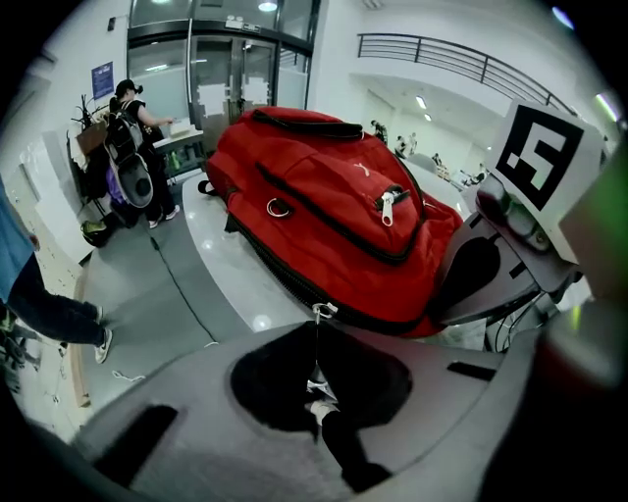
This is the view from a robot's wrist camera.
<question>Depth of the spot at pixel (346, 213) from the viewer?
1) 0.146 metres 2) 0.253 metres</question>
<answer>1) 0.146 metres</answer>
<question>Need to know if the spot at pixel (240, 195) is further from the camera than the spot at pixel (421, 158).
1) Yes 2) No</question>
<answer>2) No</answer>
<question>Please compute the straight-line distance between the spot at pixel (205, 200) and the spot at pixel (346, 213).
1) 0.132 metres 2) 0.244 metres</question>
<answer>2) 0.244 metres</answer>
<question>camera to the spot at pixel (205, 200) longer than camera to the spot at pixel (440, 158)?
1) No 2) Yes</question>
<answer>1) No</answer>
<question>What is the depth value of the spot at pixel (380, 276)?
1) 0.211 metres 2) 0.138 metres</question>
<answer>2) 0.138 metres</answer>
